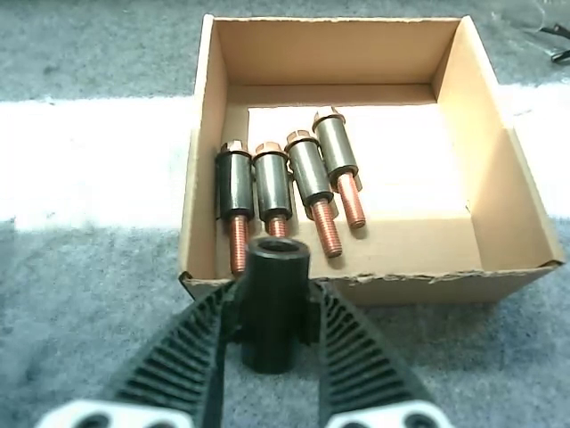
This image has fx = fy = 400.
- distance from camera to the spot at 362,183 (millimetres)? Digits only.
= 233
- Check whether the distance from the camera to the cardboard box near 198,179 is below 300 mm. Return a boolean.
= true
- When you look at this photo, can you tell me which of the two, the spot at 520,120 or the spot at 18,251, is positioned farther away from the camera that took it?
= spot at 520,120
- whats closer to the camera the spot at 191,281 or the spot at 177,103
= spot at 191,281
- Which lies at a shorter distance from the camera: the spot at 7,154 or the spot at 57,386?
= spot at 57,386
